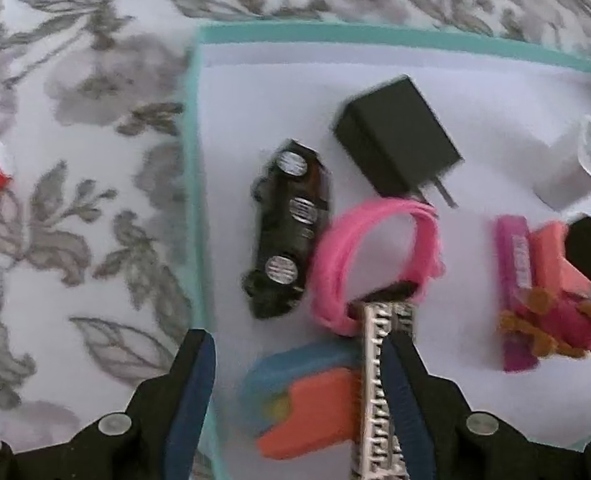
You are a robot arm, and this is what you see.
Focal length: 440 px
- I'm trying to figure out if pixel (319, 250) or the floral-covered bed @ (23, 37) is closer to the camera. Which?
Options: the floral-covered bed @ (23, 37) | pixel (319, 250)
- pixel (319, 250)
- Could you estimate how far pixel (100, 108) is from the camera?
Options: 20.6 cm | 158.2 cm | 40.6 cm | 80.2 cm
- 20.6 cm
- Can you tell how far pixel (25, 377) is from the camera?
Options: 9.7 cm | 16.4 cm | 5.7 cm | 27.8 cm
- 16.4 cm
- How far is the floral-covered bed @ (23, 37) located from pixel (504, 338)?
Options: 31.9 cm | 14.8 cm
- 31.9 cm
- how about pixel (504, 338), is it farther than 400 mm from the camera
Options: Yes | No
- No
